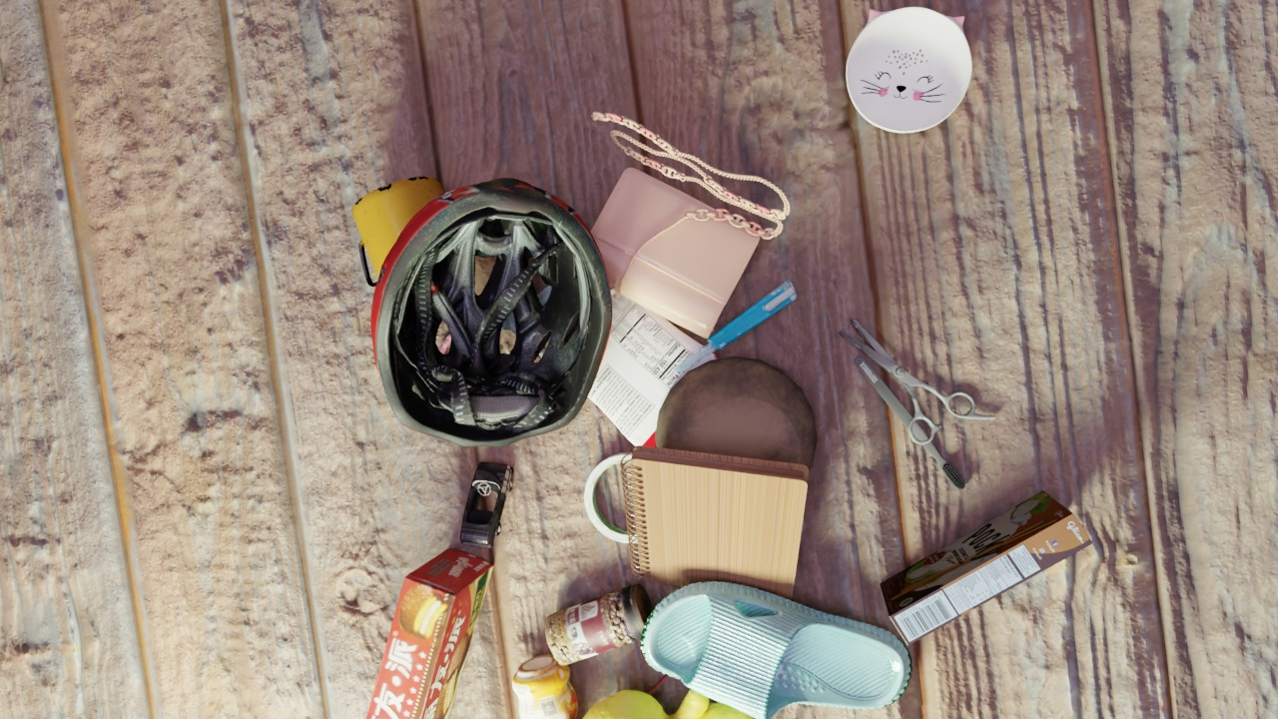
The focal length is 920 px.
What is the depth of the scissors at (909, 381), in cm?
91.2
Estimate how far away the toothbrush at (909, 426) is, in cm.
91.8
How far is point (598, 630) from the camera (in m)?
0.94
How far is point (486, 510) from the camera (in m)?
0.96
